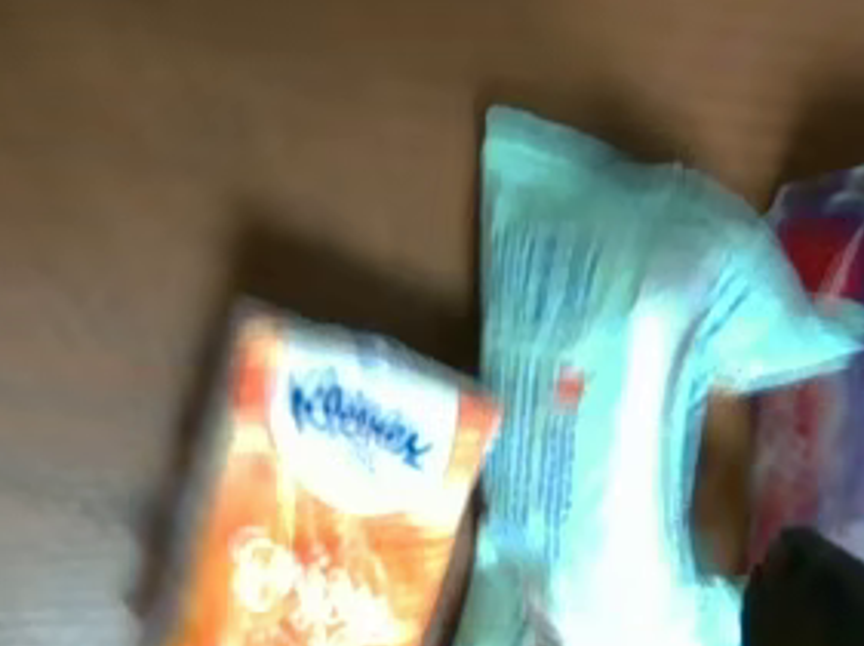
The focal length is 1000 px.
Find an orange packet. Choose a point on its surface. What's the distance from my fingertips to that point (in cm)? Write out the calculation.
Where the fingertips would meet: at (323, 586), depth ≈ 9.5 cm
Orange packet: at (358, 429), depth ≈ 17.4 cm
Forward = object depth - fingertip depth = 17.4 - 9.5 = 7.9 cm
Right of the fingertips ≈ 0.5 cm
Down from the fingertips ≈ 0.0 cm
Straight-line distance = sqrt(forward^2 + right^2 + down^2) = sqrt(7.9^2 + 0.5^2 + 0.0^2) = 7.9 cm
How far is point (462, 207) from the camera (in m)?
0.210
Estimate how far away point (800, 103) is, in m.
0.230
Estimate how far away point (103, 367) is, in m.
0.194
